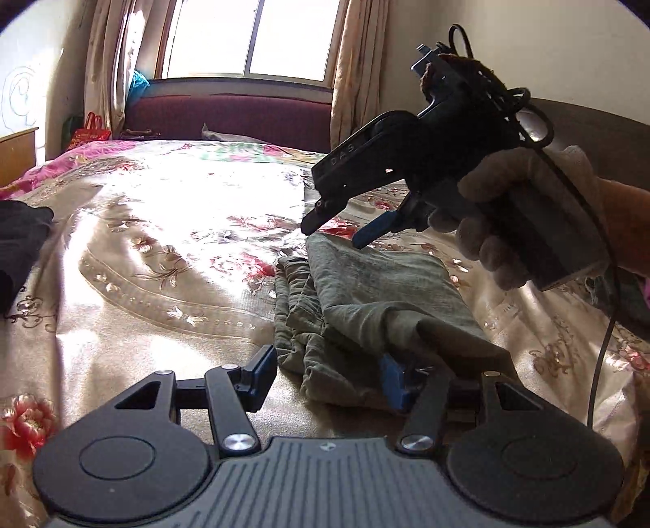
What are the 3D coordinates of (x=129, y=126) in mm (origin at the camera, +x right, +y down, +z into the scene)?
(-1437, -1135, 1639)

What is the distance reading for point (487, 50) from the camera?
49.41 inches

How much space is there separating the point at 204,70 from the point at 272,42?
58.3cm

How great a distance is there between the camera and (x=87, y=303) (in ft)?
0.682

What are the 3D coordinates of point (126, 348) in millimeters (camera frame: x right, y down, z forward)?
(-149, 50, 187)

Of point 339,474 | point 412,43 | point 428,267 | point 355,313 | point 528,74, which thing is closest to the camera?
point 339,474

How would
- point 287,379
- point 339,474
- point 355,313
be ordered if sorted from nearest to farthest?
point 339,474 < point 355,313 < point 287,379

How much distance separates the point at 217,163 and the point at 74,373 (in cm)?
77.1

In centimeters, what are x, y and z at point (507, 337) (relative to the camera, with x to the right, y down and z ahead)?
(20.8, 6.4, 30.0)

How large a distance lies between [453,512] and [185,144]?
4.302 ft

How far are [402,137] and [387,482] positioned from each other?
0.611ft

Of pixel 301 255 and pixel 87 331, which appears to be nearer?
pixel 87 331

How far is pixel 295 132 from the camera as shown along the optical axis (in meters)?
2.003

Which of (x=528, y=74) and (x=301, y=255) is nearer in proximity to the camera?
(x=301, y=255)

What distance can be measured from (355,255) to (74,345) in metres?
0.285

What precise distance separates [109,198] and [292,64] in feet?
7.305

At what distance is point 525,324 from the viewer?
32.6 cm

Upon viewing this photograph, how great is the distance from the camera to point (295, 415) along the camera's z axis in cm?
17.6

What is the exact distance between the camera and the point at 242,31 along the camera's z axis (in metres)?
1.695

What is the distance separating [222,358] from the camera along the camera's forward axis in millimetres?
206

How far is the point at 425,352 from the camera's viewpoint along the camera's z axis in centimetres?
14.3

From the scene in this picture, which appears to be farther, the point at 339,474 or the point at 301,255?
the point at 301,255

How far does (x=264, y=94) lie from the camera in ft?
6.358
